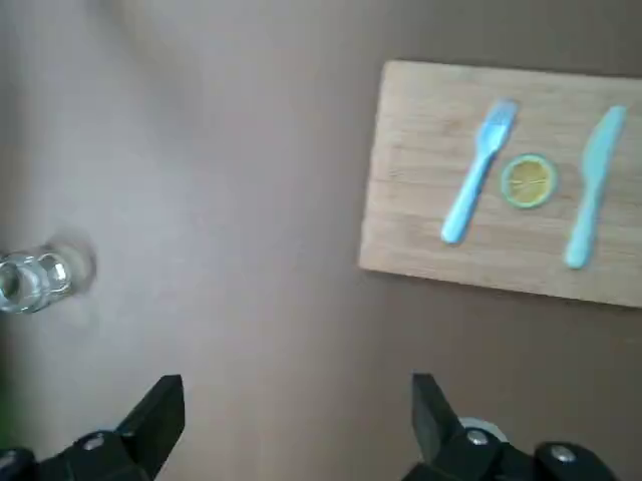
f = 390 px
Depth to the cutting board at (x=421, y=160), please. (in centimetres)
44.6
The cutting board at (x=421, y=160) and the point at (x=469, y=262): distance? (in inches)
5.2
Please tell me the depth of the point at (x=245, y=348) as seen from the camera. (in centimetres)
54.4
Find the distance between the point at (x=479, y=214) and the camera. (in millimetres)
447
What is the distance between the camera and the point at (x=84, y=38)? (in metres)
0.487
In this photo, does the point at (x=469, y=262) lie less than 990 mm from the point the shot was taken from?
yep
